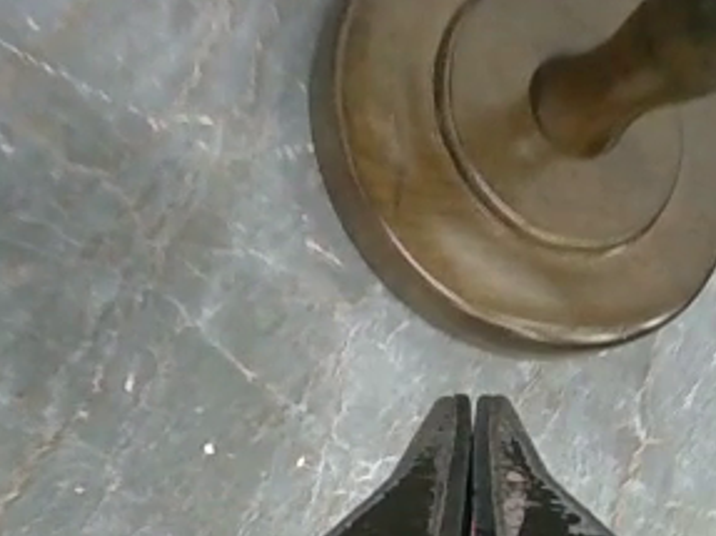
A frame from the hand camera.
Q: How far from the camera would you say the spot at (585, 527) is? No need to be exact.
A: 93 millimeters.
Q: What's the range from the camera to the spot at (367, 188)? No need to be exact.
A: 280 millimeters.
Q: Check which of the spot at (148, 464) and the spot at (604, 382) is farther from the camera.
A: The spot at (604, 382).
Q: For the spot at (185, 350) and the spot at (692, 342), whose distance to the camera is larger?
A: The spot at (692, 342).
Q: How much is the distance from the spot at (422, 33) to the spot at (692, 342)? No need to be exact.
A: 146 millimeters.
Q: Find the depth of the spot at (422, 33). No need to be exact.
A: 294 millimeters.
